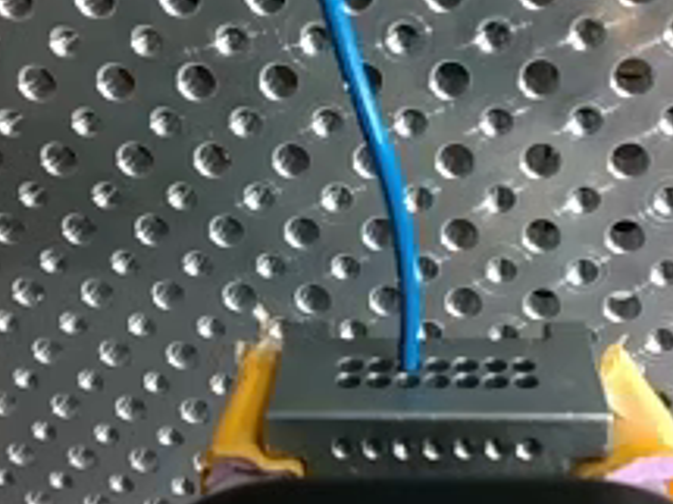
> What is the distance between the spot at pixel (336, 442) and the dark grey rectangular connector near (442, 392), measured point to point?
About 1.5 centimeters.
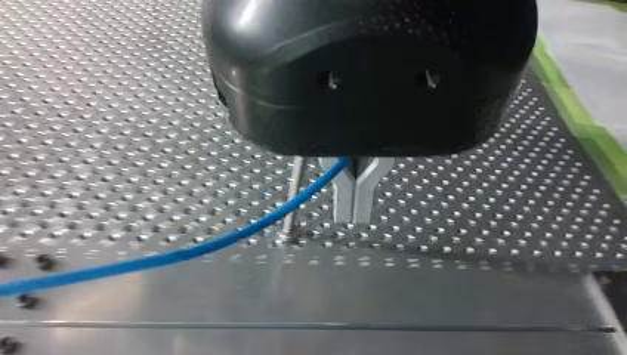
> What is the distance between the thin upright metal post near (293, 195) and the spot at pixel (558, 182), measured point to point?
About 28.8 centimeters.
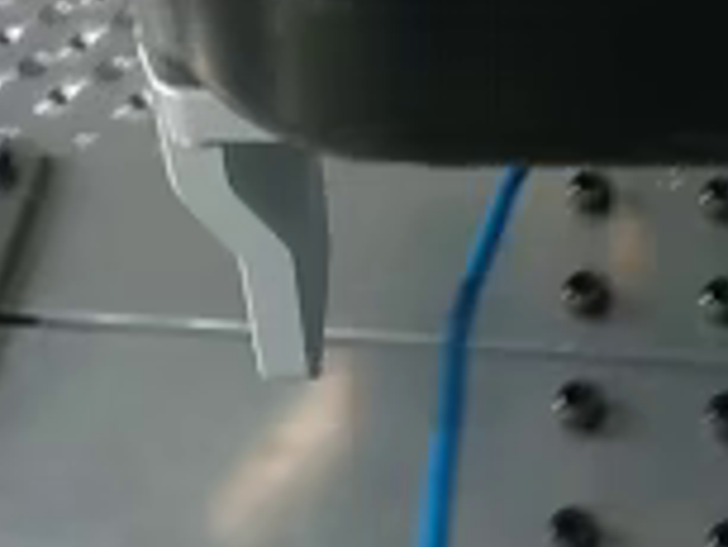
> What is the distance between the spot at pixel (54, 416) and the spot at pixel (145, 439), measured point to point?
About 2.1 centimeters.
